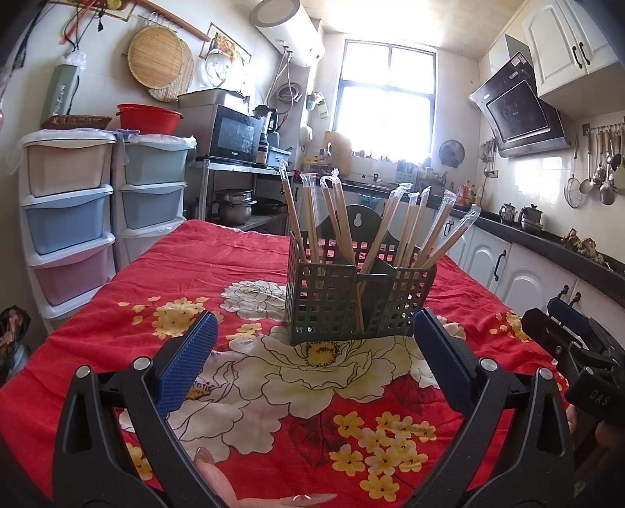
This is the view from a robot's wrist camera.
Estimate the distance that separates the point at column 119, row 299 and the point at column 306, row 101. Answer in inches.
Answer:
~96.8 in
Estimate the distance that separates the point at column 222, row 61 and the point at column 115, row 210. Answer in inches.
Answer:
~46.1 in
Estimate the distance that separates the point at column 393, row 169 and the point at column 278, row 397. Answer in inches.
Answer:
~97.8 in
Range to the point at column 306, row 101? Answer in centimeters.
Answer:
About 212.7 cm.
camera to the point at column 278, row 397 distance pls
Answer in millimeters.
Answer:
183 mm from the camera.
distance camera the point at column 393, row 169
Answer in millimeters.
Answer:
2300 mm, roughly.
